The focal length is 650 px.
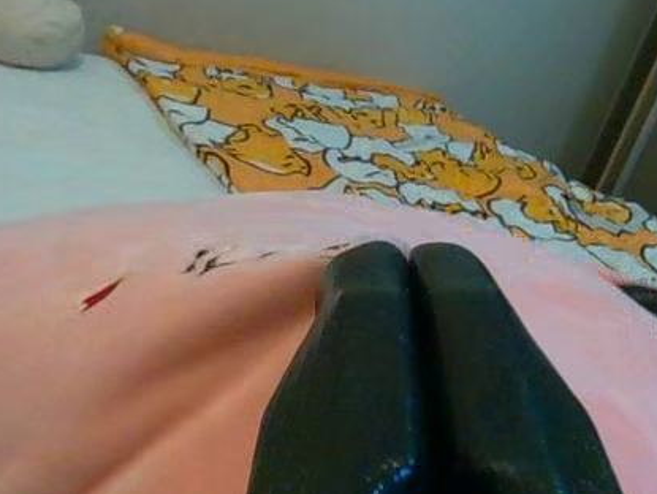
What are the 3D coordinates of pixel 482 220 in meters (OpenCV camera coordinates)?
(0.208, -0.035, 0.869)

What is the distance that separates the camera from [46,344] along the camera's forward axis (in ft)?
0.519

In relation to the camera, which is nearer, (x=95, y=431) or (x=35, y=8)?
(x=95, y=431)

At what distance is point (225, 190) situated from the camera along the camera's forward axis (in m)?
0.755

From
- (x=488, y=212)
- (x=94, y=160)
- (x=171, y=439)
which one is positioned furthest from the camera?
(x=488, y=212)

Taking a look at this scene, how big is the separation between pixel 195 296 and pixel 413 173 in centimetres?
86.9

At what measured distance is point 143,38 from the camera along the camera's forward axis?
1162 millimetres

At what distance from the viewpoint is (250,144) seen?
882 mm

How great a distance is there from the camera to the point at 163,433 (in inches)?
4.81

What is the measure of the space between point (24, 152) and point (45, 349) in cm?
61.3

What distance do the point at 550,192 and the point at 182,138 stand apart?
23.84 inches

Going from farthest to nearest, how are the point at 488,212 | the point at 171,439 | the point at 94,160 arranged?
the point at 488,212
the point at 94,160
the point at 171,439

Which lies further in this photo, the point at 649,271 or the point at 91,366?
the point at 649,271

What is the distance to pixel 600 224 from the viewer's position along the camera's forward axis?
3.240ft

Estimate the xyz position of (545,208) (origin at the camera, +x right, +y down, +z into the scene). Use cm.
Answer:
(33.6, -6.0, 98.8)

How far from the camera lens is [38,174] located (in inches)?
26.13

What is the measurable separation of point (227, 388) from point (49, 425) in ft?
0.169

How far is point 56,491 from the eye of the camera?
136mm

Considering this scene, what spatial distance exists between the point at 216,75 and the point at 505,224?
1.944 feet

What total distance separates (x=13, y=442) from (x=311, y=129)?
2.974 feet

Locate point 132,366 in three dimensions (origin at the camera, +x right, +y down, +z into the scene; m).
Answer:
(-0.039, 0.024, 0.132)

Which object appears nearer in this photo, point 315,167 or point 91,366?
point 91,366

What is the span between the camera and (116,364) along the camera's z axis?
0.135m
